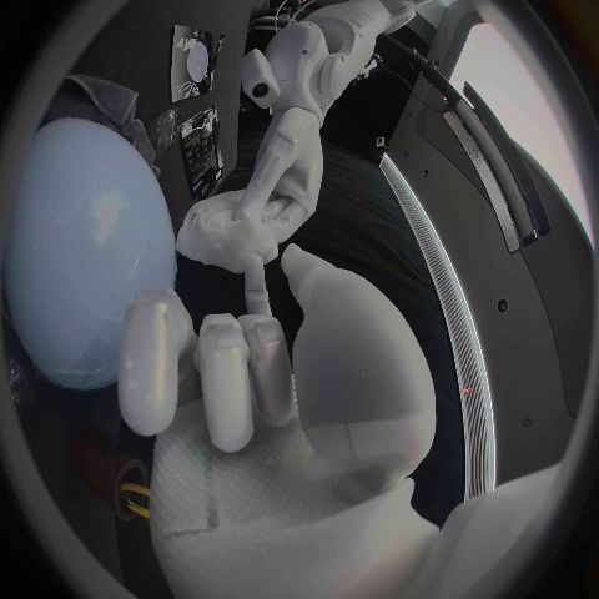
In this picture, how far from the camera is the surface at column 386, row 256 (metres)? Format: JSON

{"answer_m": 1.215}

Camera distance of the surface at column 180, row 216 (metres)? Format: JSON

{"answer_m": 0.349}

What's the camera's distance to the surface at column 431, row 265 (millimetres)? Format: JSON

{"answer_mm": 1327}

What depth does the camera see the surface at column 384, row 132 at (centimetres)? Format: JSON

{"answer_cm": 207.4}

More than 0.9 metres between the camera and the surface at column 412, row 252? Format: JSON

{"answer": true}

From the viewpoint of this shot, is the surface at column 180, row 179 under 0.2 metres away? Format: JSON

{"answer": false}

